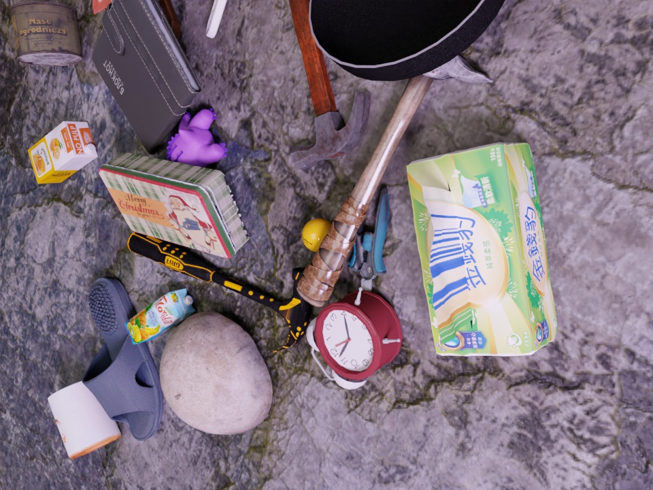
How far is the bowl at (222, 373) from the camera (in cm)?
83.1
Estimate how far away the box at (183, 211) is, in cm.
82.3
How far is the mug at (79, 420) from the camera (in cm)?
102.1
